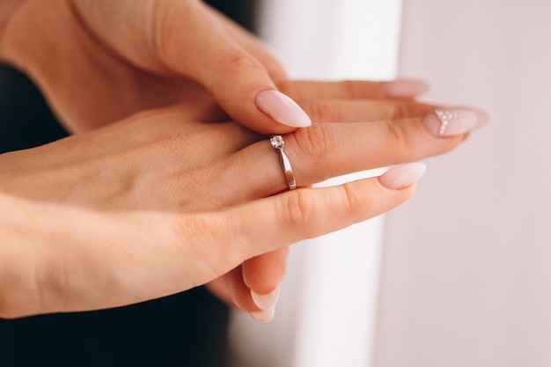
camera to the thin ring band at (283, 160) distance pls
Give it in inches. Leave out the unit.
10.1

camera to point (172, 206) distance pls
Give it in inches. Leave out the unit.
9.5

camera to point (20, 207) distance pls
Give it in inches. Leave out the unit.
9.1

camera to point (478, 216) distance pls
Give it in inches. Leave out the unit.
10.8

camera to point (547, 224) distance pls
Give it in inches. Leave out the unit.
10.1

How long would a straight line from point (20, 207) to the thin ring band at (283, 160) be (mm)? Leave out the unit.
83

